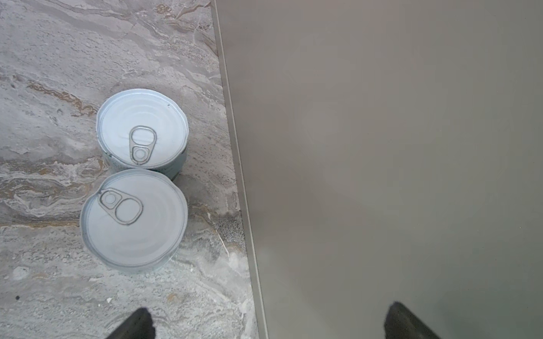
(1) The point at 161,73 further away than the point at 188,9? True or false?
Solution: False.
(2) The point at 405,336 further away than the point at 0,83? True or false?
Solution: False.
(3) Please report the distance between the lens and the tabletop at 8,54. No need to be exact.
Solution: 0.26 meters.
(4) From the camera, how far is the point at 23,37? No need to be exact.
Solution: 0.28 meters.
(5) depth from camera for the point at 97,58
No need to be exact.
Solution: 0.30 meters.
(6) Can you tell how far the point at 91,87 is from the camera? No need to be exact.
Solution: 0.28 meters.
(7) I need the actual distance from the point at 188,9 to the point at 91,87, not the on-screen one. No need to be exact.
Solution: 0.18 meters.
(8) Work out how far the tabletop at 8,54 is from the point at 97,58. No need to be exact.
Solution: 0.08 meters.
